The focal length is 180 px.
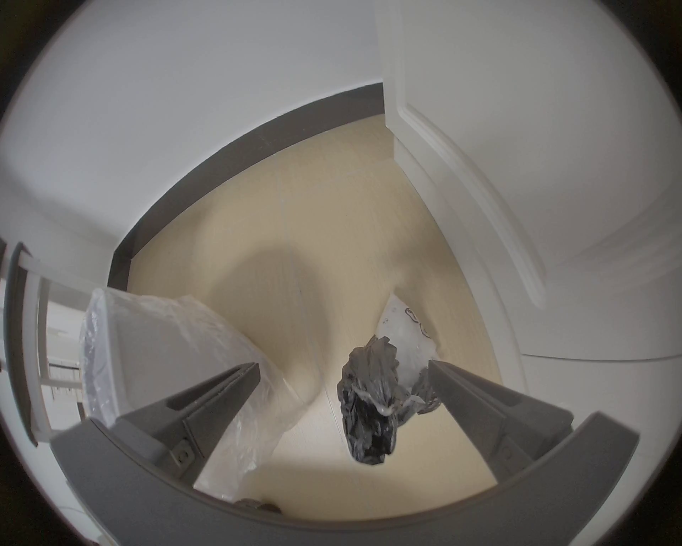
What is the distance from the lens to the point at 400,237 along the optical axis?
0.985ft

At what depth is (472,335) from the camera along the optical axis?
0.231 m

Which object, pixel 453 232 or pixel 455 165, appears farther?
pixel 453 232

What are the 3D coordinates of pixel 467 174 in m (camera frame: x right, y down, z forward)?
(0.122, -0.097, 0.143)

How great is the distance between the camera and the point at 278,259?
13.40 inches

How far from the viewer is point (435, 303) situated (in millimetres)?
259

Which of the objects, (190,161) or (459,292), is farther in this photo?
(190,161)

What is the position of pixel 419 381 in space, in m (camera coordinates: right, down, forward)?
(0.083, 0.114, 0.170)

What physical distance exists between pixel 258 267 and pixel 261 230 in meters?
0.086

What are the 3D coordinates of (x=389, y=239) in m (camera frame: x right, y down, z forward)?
(0.081, -0.059, 0.304)

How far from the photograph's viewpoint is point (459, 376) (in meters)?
0.067

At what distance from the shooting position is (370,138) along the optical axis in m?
0.387

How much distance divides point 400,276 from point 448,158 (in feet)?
0.583

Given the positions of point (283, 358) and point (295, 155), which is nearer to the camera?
point (283, 358)

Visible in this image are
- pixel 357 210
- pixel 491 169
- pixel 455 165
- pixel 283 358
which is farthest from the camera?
pixel 357 210

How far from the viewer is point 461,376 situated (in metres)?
0.067

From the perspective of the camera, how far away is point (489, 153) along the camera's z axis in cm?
10.6

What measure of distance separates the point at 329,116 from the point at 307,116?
5.9 cm

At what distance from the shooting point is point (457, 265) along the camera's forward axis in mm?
265

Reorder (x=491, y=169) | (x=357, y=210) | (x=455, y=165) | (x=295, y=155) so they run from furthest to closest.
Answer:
(x=295, y=155), (x=357, y=210), (x=455, y=165), (x=491, y=169)

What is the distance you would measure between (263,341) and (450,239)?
0.357 meters

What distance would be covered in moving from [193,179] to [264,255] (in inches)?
14.75

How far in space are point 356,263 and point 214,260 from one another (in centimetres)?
33.7
